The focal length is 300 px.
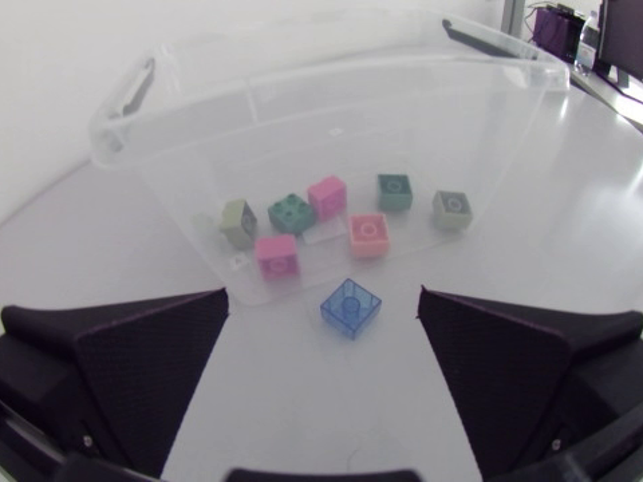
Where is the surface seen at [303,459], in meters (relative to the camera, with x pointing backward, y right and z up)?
(-0.162, -0.012, -0.144)

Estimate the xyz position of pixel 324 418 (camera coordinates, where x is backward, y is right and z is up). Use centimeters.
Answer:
(-18.0, 0.2, -12.0)

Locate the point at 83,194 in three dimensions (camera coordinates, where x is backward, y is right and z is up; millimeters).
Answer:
(-351, -359, 62)

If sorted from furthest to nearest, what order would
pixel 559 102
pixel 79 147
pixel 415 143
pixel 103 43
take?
1. pixel 559 102
2. pixel 79 147
3. pixel 103 43
4. pixel 415 143

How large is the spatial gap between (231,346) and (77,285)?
202 mm

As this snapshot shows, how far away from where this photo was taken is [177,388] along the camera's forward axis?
0.069 m

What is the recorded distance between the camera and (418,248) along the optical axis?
261mm

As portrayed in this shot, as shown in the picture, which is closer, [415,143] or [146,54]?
[415,143]

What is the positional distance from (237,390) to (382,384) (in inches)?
4.01

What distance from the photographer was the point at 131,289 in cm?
24.9

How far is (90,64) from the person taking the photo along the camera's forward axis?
0.321 meters

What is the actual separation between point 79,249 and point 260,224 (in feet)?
0.940

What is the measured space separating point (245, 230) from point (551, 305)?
26.3 cm

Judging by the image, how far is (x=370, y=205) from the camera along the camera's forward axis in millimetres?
184

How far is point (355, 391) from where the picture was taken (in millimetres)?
191

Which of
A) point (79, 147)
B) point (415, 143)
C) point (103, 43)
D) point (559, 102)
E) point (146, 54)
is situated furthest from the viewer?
point (559, 102)

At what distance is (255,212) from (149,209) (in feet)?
0.776

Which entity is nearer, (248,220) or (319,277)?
(248,220)

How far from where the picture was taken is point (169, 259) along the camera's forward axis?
0.272 metres

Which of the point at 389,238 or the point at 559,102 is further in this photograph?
the point at 559,102

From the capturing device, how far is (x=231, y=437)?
0.562 ft

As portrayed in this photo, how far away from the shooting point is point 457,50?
22.6cm
